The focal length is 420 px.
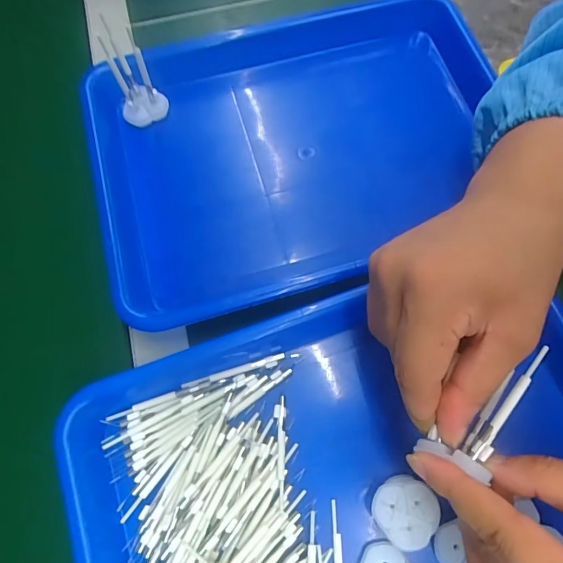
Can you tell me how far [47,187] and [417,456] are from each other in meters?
0.989

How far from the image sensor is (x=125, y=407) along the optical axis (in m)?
0.278

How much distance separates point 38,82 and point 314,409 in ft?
2.757

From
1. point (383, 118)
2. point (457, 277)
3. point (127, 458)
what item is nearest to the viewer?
point (457, 277)

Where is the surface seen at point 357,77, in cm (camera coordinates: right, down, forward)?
(7.0, -18.4, 39.4)

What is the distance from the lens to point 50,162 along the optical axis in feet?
3.032

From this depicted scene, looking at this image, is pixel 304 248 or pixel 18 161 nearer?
pixel 304 248

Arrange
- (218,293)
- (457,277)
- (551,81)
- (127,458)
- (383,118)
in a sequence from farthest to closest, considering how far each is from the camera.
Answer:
(383,118) > (218,293) > (127,458) > (551,81) > (457,277)

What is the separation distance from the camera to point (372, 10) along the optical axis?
39.3cm

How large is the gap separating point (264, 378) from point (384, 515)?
0.111 m

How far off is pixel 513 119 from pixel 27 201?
0.983 meters

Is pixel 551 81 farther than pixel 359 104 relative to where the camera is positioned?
No

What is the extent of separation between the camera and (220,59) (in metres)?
0.391

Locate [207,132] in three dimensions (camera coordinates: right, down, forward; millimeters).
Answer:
(-64, -128, 381)

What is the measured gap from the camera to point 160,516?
248mm

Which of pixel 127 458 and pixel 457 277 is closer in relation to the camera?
pixel 457 277

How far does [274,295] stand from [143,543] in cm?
17.1

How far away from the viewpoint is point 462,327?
178 mm

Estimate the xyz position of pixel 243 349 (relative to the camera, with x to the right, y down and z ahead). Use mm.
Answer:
(-26, 47, 289)

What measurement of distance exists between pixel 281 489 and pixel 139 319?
0.465ft

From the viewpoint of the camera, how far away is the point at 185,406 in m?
0.273

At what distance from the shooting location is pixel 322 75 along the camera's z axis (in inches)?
15.64

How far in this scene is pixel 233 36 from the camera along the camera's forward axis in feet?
1.257
